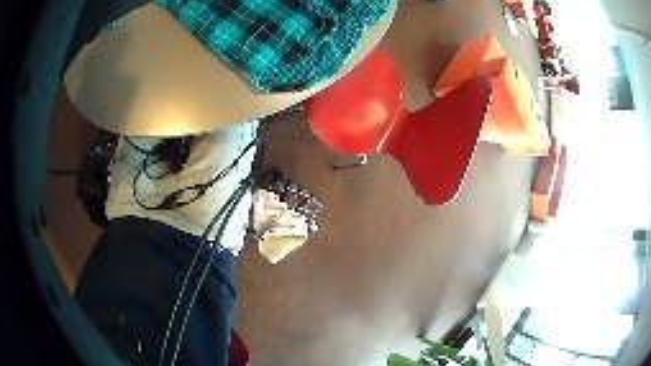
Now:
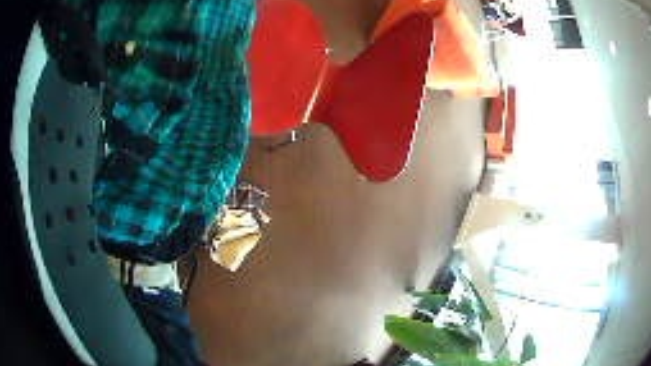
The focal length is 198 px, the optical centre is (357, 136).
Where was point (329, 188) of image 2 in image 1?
[375, 215]
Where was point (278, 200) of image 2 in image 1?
[330, 215]
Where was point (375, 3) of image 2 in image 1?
[441, 57]
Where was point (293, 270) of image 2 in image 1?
[323, 281]
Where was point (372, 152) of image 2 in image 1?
[431, 181]
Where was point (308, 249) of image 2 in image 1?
[343, 266]
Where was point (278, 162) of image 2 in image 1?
[340, 181]
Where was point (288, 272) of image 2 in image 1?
[318, 282]
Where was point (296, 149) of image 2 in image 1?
[359, 174]
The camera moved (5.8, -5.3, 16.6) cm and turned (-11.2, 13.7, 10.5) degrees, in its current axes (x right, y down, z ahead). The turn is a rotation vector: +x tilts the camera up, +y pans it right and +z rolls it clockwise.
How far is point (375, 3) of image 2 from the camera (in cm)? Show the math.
Match in image 1: (441, 57)
Lens distortion: too large to triangulate
Depth ≈ 159.7 cm
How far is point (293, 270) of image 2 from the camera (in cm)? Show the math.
Match in image 1: (323, 281)
Lens distortion: too large to triangulate
Depth ≈ 106.9 cm
